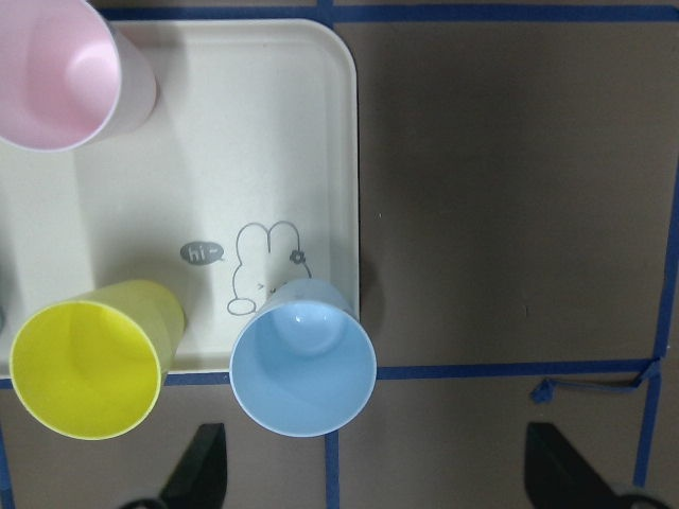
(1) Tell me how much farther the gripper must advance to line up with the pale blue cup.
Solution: About 0.177 metres
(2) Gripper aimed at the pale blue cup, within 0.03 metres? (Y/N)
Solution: N
